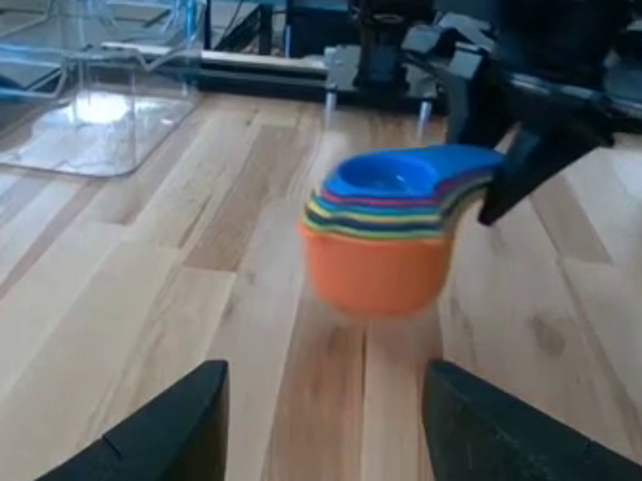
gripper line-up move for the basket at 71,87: left 17.4 cm / up 3.4 cm
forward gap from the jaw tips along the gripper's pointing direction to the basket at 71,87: 41.1 cm
